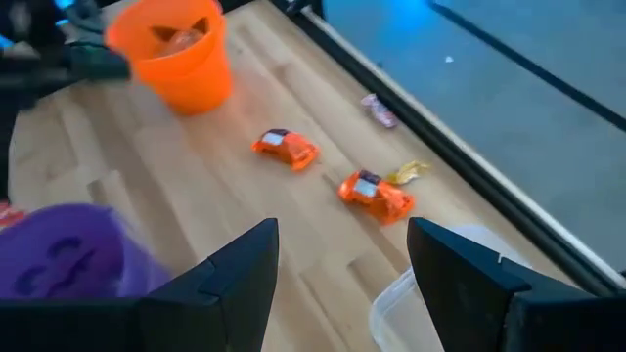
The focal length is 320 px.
### Depth reading at the yellow wrapper at 409,171, in centimeters?
39.6

### The pink candy at 380,110: nearer than 20 centimetres to the end effector's fingertips? True or false?
False

### distance left right from fingers to the yellow wrapper at 409,171, in centimeters? Count right as positive.
9.9

